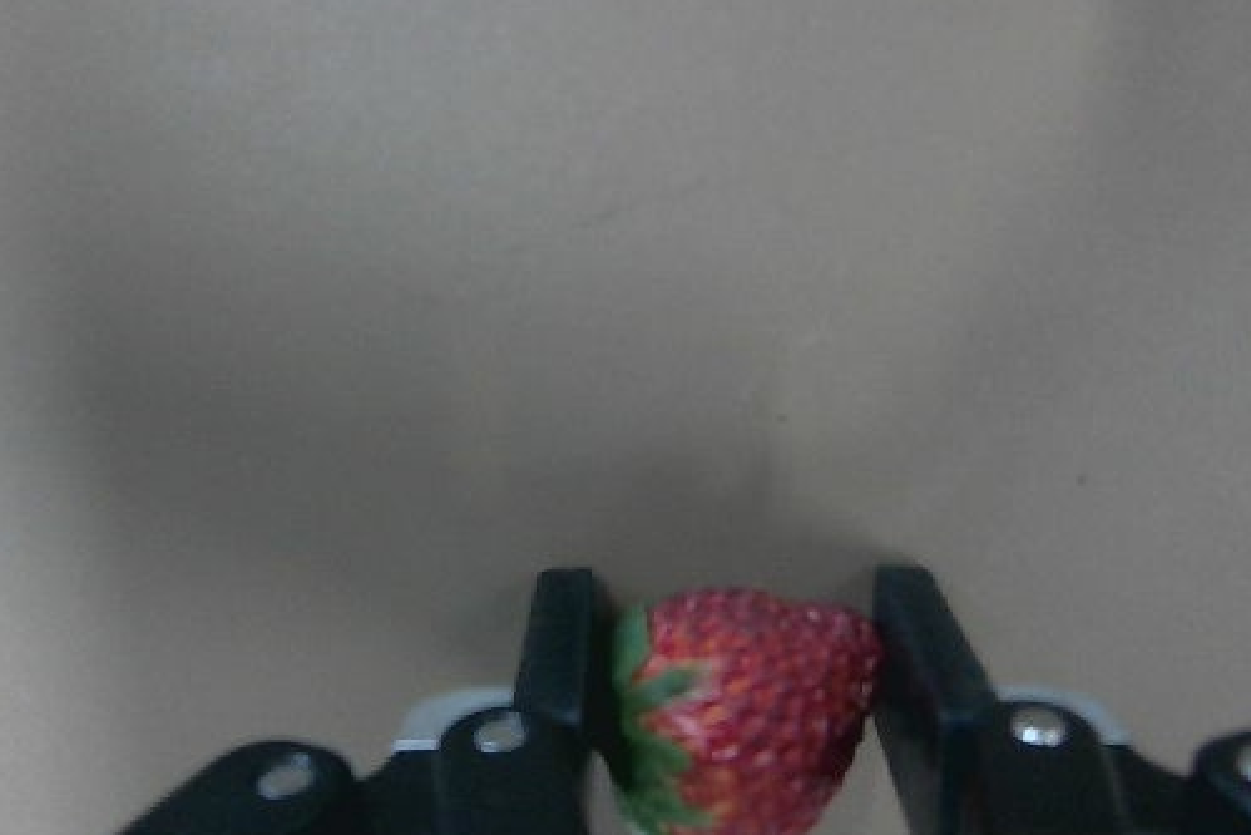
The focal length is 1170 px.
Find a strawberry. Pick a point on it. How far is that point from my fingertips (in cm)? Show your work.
Where the fingertips would meet: at (736, 651), depth ≈ 15.9 cm
Strawberry: at (745, 685), depth ≈ 12.9 cm
Forward = object depth - fingertip depth = 12.9 - 15.9 = -3.0 cm
Right of the fingertips ≈ -0.1 cm
Down from the fingertips ≈ -0.4 cm
Distance = √(forward² + right² + down²) = √((-3.0)² + (-0.1)² + (-0.4)²) = 3.0 cm
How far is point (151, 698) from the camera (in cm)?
16.0
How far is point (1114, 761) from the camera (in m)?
0.108
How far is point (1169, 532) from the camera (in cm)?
14.5
